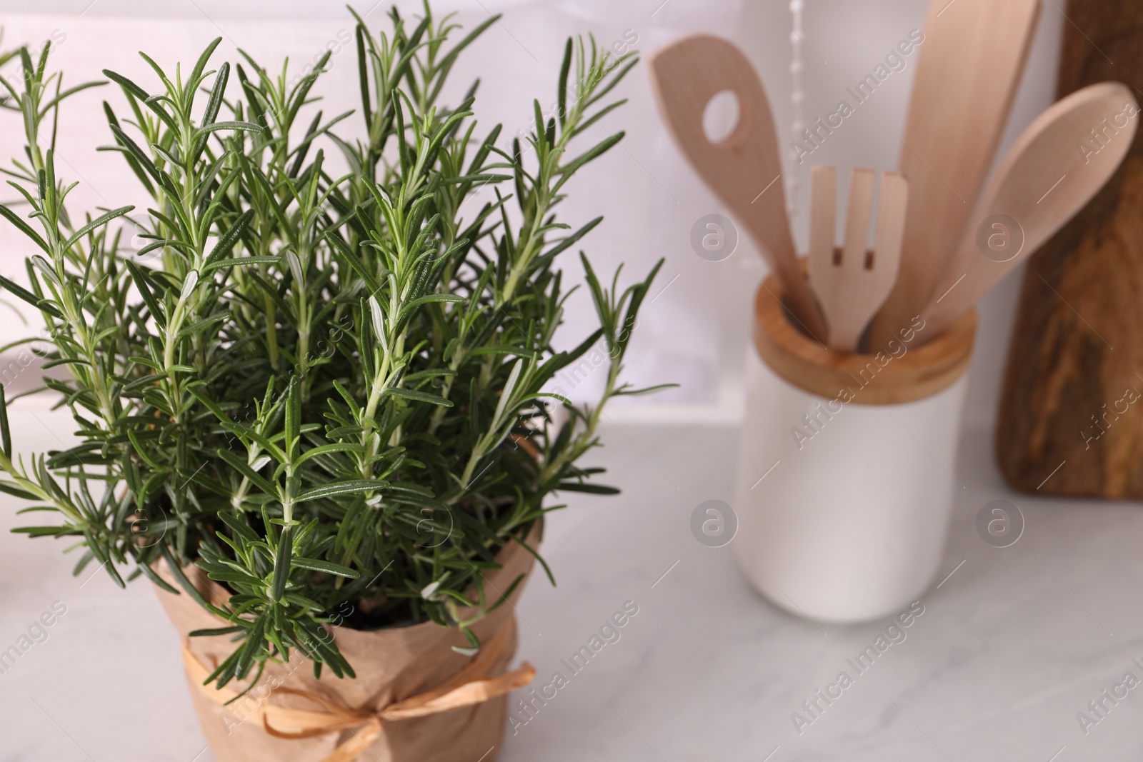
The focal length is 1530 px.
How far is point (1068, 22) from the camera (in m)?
0.83
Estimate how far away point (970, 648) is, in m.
0.81
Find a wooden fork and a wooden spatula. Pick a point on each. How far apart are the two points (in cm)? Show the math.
Wooden fork: pixel (853, 263), depth ≈ 72.2 cm
Wooden spatula: pixel (735, 153), depth ≈ 72.9 cm
Gap in the image plane ≈ 7.6 cm
Depth gap = 72.9 - 72.2 = 0.7 cm
Distance = √(gap in the image plane² + depth gap²) = √(7.6² + 0.7²) = 7.6 cm
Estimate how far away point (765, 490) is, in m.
0.78
